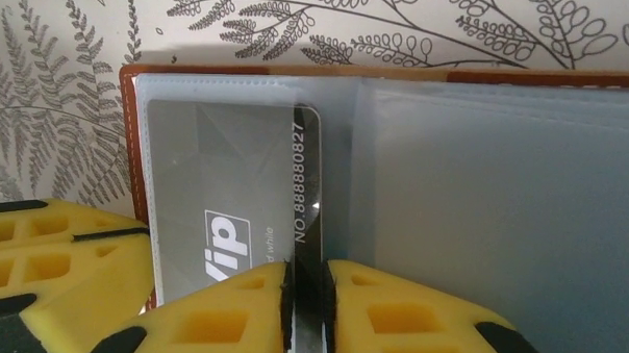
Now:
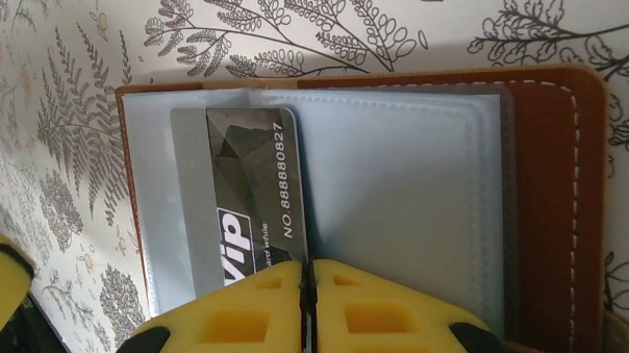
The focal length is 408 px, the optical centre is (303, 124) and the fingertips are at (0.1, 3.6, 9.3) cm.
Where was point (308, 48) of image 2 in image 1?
[442, 35]
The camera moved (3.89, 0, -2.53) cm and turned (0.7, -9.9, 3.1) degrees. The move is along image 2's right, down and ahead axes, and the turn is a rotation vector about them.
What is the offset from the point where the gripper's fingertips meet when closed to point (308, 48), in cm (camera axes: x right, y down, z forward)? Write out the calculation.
Same point in image 1: (442, 35)
Lens distortion: small
With the camera's turn undone = (442, 35) rotated by (-0.7, 9.9, -3.1) degrees = (520, 24)
Shift in x = 520 - 308 = 212 px
Pixels from centre = 520 - 303 = 217 px
Depth = (focal length · move right - pixels from centre · move ahead) / shift = (408 · 3.89 - 217 · (-2.53)) / 212 = (1587.12 - (-549.01)) / 212 = 2136.13 / 212 = 10.1 cm
Right of the camera = (x - centre x) · depth / focal length = (308 - 303) · 10.1 / 408 = 0.1 cm
Down from the camera = (y - centre y) · depth / focal length = (48 - 124) · 10.1 / 408 = -1.9 cm
Offset = (right, down, depth) - fingertips = (0.1, -1.9, 10.1) - (0.1, 3.6, 9.3) = (0.0, -5.5, 0.8) cm
Between the fingers? no
